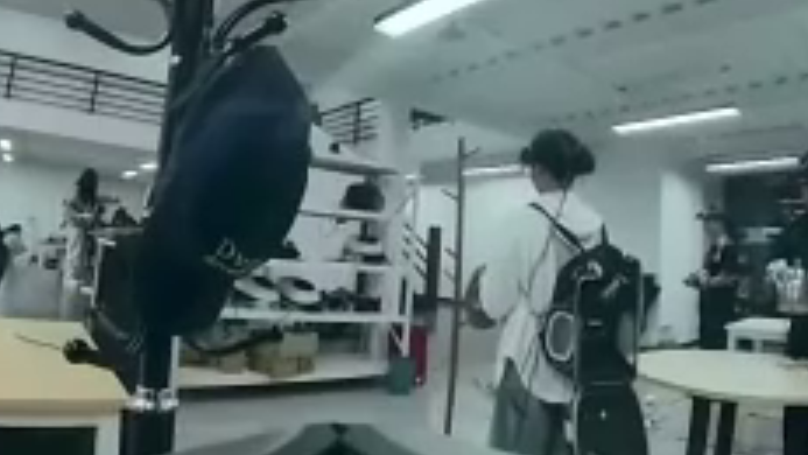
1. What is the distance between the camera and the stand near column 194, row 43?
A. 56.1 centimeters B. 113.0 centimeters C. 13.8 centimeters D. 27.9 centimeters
A
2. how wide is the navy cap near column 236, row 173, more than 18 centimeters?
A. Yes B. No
B
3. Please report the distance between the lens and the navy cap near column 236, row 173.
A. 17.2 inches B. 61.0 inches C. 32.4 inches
A
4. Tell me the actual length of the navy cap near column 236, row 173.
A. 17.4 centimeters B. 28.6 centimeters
B
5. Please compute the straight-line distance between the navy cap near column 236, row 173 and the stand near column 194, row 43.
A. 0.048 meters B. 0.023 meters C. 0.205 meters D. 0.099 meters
C
